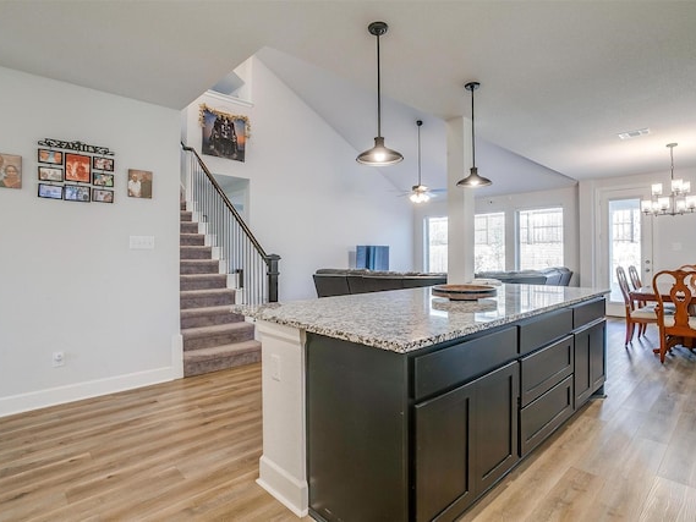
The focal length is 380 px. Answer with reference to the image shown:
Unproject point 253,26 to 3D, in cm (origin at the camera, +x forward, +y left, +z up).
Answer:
(227, 56, 139)

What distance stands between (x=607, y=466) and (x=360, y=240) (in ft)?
20.9

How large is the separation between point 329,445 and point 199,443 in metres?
1.15

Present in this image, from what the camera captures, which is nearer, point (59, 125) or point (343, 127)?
point (59, 125)

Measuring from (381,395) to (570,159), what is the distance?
5482 millimetres

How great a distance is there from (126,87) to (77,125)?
487mm

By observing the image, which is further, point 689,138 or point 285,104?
point 285,104

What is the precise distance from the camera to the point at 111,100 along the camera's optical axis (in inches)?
126

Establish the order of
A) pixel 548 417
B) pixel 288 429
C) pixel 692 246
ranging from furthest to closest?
pixel 692 246, pixel 548 417, pixel 288 429

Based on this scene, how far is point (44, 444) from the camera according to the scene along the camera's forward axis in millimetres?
2352

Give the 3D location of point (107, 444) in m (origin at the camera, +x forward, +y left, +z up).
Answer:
(2.34, 1.46, -1.11)

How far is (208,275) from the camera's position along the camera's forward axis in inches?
190

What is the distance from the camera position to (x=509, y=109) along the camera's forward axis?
11.9ft

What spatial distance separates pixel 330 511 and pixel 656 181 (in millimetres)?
7382

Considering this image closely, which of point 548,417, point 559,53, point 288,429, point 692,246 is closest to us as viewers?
point 288,429

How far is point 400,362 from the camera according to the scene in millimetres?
1310

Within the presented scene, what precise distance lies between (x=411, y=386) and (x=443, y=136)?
6.17 m

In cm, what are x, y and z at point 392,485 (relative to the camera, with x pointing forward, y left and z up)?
(135, -16, -80)

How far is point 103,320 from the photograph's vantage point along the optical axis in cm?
319

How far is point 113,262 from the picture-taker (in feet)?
10.6

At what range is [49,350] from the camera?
2964 millimetres

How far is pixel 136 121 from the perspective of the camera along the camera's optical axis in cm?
334

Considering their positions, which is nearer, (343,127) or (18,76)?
(18,76)
